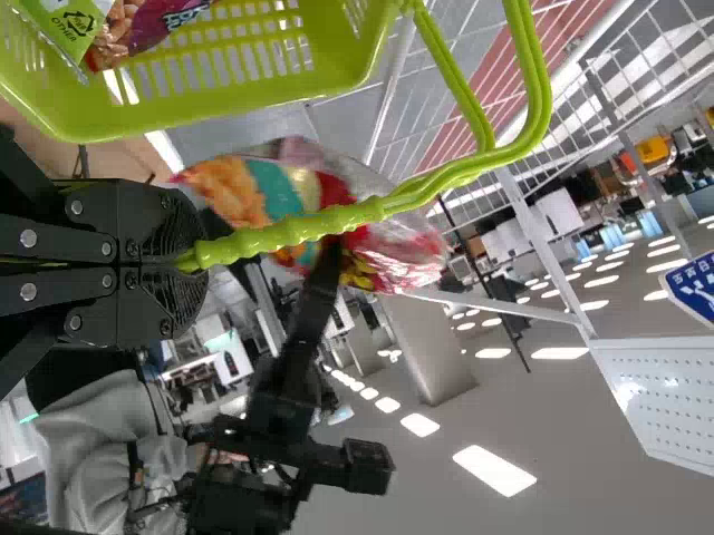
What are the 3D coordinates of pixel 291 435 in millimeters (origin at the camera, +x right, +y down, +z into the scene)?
(-53, 141, 358)

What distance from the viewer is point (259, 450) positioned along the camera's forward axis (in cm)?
36.2

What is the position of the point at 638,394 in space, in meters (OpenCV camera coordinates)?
(0.368, 0.171, 0.566)

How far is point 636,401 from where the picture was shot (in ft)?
1.892

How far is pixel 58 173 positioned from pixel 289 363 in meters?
1.509

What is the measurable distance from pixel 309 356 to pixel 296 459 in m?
0.094

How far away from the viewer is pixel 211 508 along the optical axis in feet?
1.217

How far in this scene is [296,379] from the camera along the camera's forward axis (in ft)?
1.155

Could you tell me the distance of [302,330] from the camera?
36.4cm

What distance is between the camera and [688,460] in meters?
0.532

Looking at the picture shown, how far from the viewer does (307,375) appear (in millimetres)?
356

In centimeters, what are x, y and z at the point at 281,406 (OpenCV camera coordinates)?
(-6.0, 11.4, 35.0)

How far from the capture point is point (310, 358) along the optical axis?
0.360 meters

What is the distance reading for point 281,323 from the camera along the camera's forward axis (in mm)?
2705

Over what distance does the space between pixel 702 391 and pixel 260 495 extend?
47.4 centimetres
